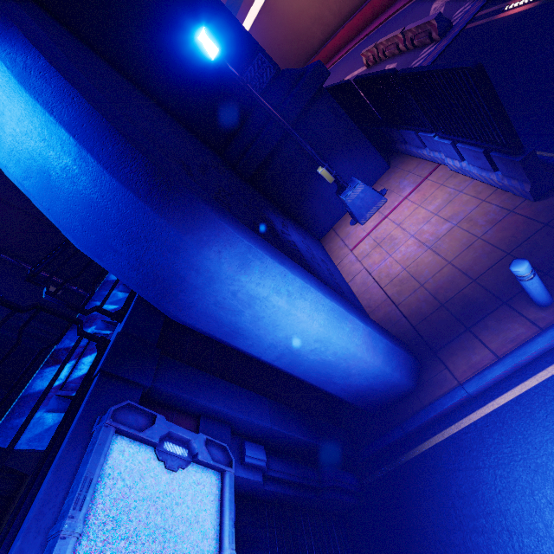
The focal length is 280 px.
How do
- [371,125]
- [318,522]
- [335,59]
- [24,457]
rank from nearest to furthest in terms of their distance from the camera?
[24,457] → [318,522] → [371,125] → [335,59]

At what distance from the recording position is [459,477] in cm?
407

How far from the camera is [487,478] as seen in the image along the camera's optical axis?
12.6 feet

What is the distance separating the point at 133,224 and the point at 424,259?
5.92m

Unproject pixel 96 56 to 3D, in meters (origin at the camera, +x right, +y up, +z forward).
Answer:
(-4.41, 5.38, 6.76)

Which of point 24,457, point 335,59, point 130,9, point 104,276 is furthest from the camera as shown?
point 335,59

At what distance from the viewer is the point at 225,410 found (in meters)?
3.81

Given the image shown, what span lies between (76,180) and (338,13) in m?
30.7

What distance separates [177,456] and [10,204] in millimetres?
8283

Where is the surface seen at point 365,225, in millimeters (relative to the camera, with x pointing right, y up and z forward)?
(2783, 1615, 8688)

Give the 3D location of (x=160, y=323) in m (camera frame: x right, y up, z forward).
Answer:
(-1.75, -0.70, 4.17)

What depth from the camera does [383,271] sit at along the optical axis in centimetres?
708

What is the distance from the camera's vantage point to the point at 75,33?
6.89 m

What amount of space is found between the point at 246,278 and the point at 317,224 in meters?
7.23

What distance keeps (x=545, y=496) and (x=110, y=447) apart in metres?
4.95

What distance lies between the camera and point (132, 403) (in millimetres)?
2646

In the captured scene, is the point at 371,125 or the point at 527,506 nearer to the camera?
the point at 527,506

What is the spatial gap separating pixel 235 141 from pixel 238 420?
777cm

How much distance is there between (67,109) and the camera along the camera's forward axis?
3029 mm

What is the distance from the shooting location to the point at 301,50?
93.7 feet

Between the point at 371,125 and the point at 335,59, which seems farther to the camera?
the point at 335,59

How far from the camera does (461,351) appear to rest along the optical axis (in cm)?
474

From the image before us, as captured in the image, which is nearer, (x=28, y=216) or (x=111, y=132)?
(x=111, y=132)
